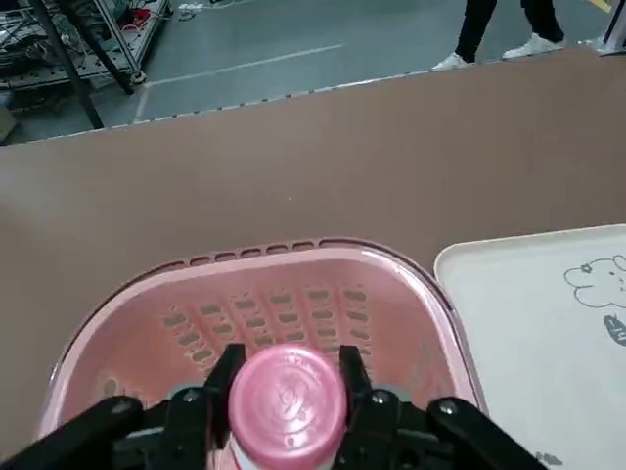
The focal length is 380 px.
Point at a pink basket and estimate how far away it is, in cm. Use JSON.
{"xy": [323, 294], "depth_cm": 22.7}
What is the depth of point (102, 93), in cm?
219.1
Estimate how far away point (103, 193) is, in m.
0.534
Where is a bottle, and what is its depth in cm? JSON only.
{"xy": [288, 392], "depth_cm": 12.5}
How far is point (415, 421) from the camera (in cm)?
10.5
